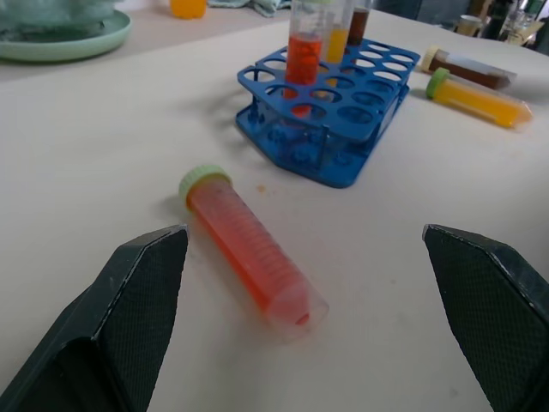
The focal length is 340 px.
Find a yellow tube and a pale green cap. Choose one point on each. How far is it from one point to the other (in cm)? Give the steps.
Yellow tube: at (473, 99), depth ≈ 38.2 cm
Pale green cap: at (441, 75), depth ≈ 39.2 cm
Gap in the image plane ≈ 4.5 cm
Depth gap = 39.2 − 38.2 = 1.0 cm
Total distance = √(gap in the image plane² + depth gap²) = √(4.5² + 1.0²) = 4.6 cm
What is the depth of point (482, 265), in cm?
7.3
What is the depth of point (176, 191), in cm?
23.1
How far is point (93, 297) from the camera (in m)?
0.06
